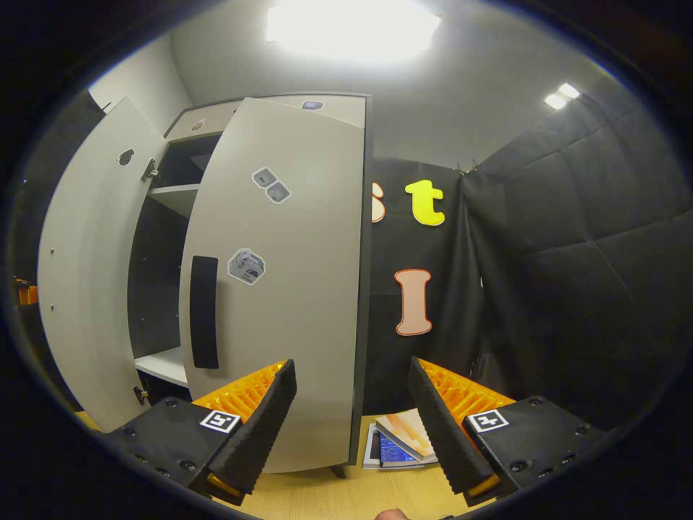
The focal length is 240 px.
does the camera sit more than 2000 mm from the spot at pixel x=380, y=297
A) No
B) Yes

A)

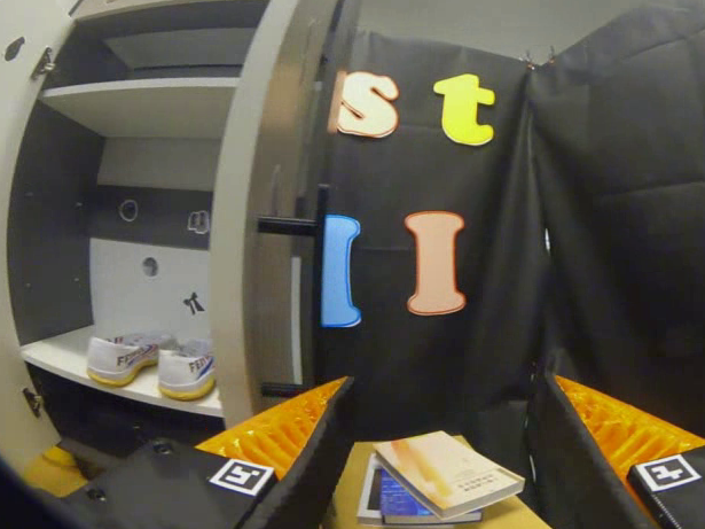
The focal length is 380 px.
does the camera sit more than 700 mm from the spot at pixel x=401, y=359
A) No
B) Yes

B)

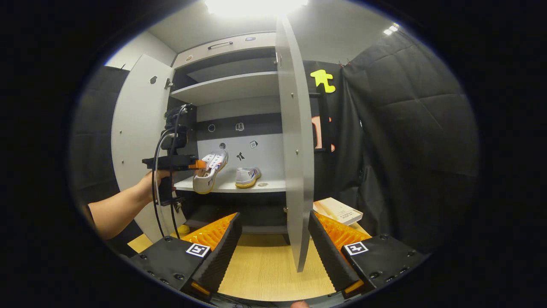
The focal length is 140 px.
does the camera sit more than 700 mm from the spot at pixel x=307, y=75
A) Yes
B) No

A)

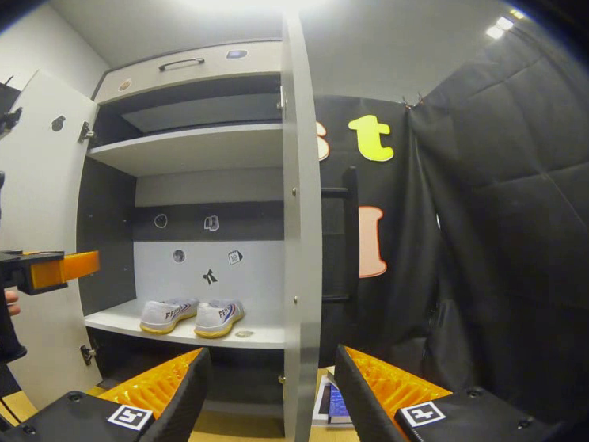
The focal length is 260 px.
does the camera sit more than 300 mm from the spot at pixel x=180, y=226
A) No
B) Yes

B)

